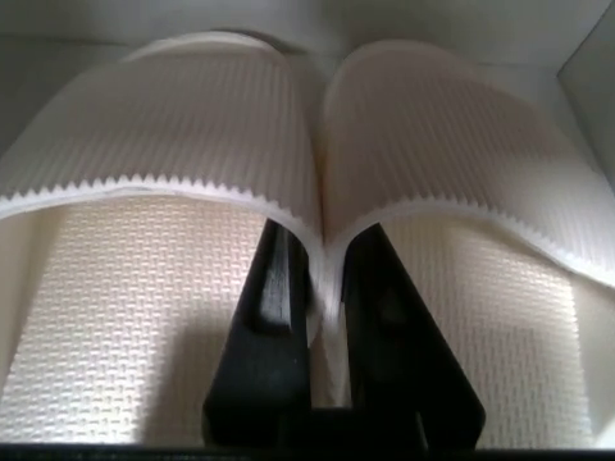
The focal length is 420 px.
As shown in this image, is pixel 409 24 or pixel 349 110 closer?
pixel 349 110

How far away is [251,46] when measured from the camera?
17.5cm

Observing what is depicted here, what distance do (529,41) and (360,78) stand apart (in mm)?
108

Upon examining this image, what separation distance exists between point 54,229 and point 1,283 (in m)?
0.025

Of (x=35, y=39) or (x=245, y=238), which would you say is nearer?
(x=245, y=238)

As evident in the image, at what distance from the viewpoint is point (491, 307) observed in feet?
0.470

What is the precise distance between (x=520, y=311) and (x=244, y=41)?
0.149 meters

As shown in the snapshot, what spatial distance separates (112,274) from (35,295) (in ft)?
0.080

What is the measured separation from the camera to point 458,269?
148 millimetres

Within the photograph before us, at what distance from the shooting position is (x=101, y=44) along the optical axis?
0.632 feet

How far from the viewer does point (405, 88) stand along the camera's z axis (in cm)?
13.6

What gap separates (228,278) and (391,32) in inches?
5.57

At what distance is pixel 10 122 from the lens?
0.171 metres

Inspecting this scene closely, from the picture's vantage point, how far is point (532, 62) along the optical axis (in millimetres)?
213

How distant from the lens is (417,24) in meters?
0.194

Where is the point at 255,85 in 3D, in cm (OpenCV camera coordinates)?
(-1.7, -4.7, 13.3)

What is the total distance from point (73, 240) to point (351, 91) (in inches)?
4.33

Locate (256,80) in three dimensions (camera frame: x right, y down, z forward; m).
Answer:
(-0.017, -0.049, 0.136)

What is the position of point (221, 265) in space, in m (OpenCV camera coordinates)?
(-0.028, 0.011, 0.134)

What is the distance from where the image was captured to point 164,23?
7.34 inches

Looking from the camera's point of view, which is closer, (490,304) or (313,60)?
(490,304)
